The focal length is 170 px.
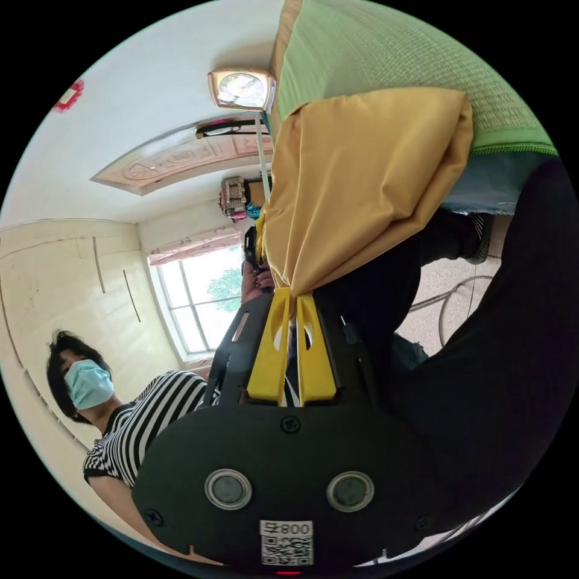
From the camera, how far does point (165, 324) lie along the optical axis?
121.47 inches

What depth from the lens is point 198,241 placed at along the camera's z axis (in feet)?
8.75

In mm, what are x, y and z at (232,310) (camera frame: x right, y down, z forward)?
(-1203, 314, 3365)

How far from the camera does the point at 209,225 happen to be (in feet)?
8.84

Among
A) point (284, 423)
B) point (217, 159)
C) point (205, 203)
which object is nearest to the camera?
point (284, 423)

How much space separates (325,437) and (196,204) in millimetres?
3467

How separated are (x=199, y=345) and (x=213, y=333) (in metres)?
0.56

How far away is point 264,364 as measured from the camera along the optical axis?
2.74 inches

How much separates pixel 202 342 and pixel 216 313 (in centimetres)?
88.0

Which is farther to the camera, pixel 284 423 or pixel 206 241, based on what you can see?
pixel 206 241

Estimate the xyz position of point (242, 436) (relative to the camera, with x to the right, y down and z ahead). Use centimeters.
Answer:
(-1.5, 4.4, 4.0)

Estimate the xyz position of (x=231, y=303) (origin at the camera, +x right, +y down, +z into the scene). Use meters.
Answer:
(-1.201, 0.176, 3.330)

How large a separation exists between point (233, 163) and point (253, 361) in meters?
2.37

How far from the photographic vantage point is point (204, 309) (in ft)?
10.79

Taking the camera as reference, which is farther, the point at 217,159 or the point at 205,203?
the point at 205,203

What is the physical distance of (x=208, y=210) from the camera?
8.564 ft

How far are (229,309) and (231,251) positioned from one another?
1.18m

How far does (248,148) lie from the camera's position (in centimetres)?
143.0

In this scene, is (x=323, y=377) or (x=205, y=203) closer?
(x=323, y=377)

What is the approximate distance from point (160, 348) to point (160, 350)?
0.174 ft

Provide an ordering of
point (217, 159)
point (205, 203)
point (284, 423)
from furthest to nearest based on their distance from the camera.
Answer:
point (205, 203) → point (217, 159) → point (284, 423)

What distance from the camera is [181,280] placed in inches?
119.61

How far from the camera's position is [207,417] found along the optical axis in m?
0.04
